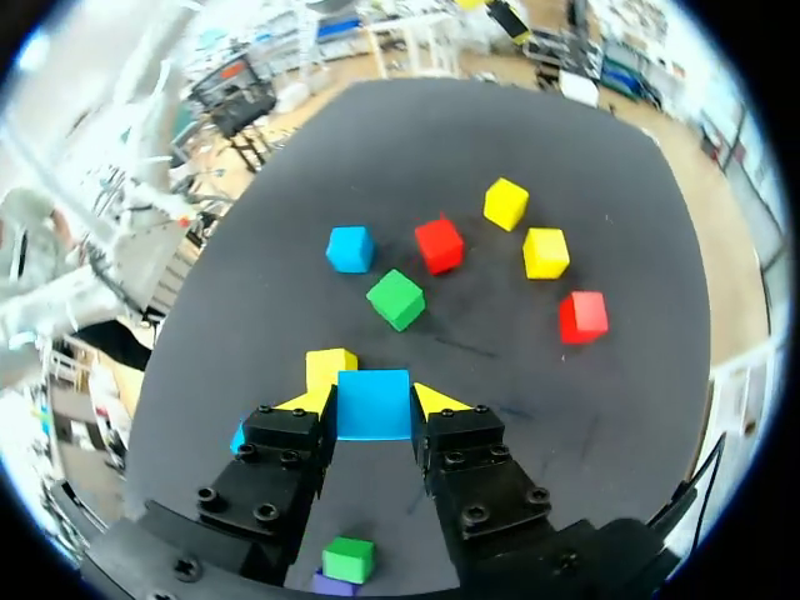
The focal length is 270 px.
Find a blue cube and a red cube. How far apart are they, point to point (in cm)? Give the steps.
Blue cube: pixel (351, 246), depth: about 21.7 cm
Red cube: pixel (440, 243), depth: about 20.0 cm
Gap in the image plane: about 7.1 cm
Depth gap = 21.7 - 20.0 = 1.7 cm
Total distance = sqrt(gap in the image plane^2 + depth gap^2) = sqrt(7.1^2 + 1.7^2) = 7.3 cm
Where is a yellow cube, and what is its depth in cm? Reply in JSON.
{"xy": [545, 255], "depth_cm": 17.4}
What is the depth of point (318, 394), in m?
0.10
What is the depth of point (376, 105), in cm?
38.1
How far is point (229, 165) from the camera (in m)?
1.95
